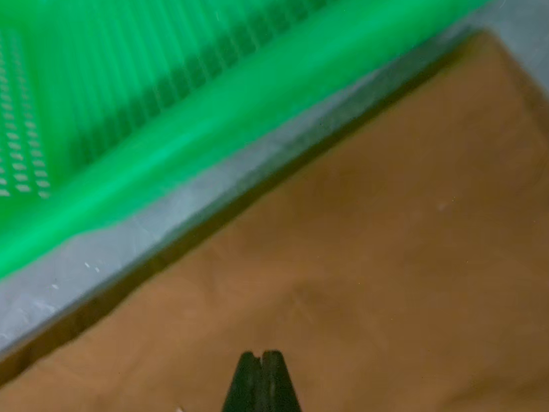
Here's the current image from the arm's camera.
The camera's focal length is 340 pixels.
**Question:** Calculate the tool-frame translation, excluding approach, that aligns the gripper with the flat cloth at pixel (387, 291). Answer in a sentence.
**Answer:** To line the gripper up with the flat cloth at pixel (387, 291) in its own frame, it should move 6.4 centimetres to the right and 3.1 centimetres down.

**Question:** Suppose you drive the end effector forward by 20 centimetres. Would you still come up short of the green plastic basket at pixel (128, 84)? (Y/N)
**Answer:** N

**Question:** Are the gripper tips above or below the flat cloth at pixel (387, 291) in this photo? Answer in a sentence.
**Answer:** The gripper tips appear below the flat cloth at pixel (387, 291) in the photo.

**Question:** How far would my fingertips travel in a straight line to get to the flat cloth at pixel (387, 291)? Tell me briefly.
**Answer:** 9.4 centimetres from the fingertips.

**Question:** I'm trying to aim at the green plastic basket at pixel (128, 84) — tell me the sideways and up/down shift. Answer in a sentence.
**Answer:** Move 8.5 centimetres to the left and 4.0 centimetres up to align with the green plastic basket at pixel (128, 84).

